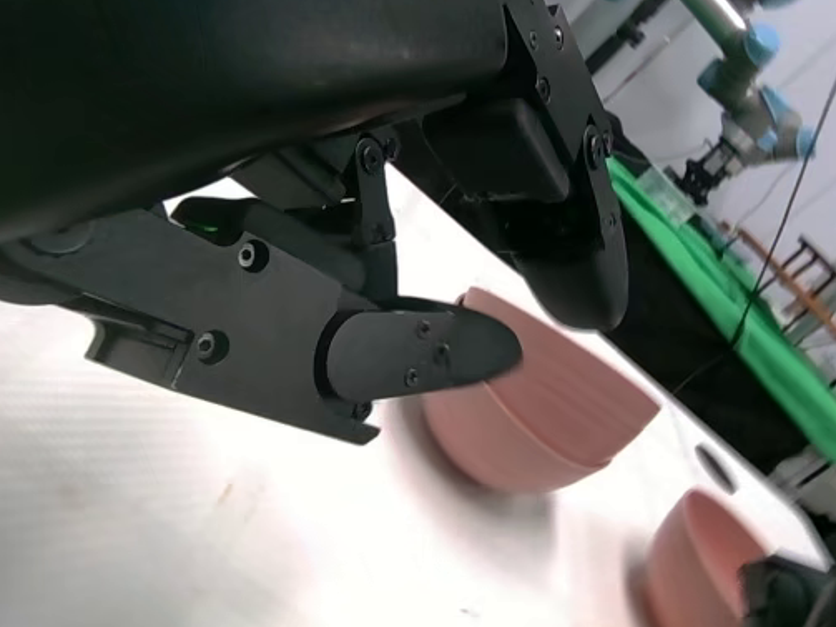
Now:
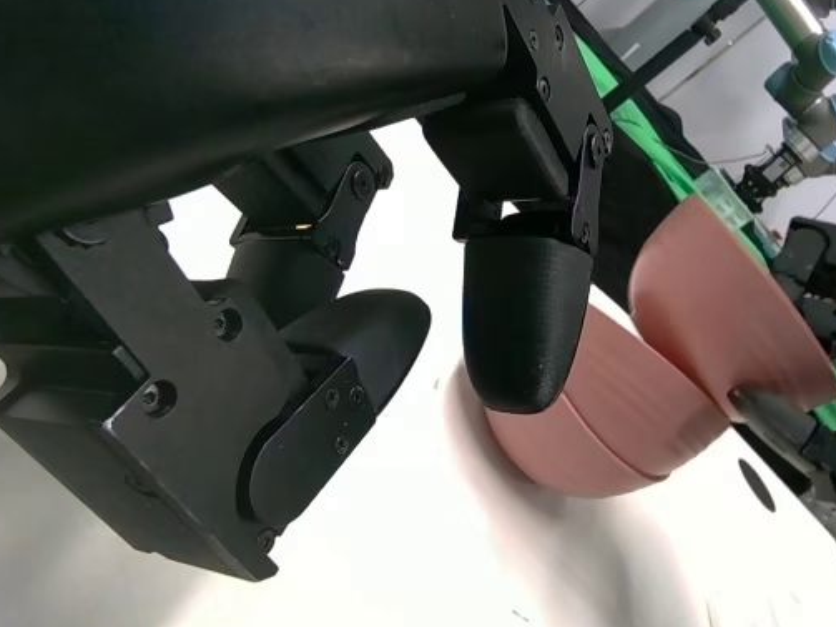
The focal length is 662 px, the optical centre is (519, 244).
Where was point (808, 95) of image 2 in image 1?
[739, 88]
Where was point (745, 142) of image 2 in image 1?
[684, 138]
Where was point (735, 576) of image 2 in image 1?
hidden
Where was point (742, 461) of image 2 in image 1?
[698, 447]
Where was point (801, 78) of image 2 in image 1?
[731, 73]
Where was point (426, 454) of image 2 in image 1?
[366, 465]
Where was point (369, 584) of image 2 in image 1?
[310, 594]
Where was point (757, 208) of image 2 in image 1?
[702, 201]
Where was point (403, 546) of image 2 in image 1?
[344, 555]
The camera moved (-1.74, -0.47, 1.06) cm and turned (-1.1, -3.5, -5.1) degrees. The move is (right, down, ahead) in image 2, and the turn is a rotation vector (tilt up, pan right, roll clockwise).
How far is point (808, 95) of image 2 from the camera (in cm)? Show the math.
Match in image 1: (739, 88)
Lens distortion: small
With the camera's turn undone = (739, 88) rotated by (1.1, 3.5, 5.1) degrees = (800, 93)
Shift in x = 800 - 808 = -8 px, too small to triangulate
Estimated depth ≈ 137.6 cm
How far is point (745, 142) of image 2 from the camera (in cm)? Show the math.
Match in image 1: (684, 138)
Lens distortion: small
With the camera's turn undone = (684, 138) rotated by (1.1, 3.5, 5.1) degrees = (738, 140)
Shift in x = 738 - 745 = -7 px, too small to triangulate
Estimated depth ≈ 207.7 cm
